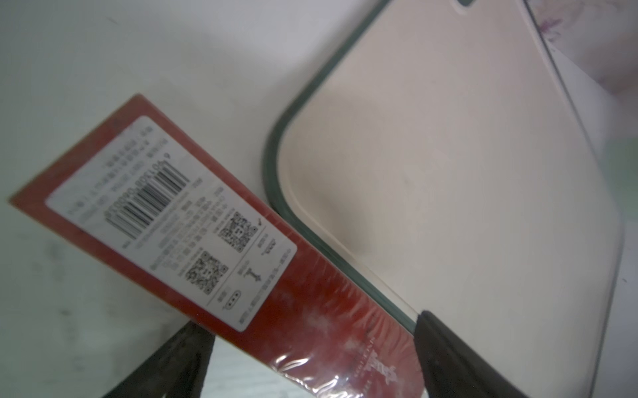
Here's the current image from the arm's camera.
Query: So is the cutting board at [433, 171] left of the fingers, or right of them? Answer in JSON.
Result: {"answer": "right"}
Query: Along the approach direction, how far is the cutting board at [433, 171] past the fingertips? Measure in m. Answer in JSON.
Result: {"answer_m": 0.068}
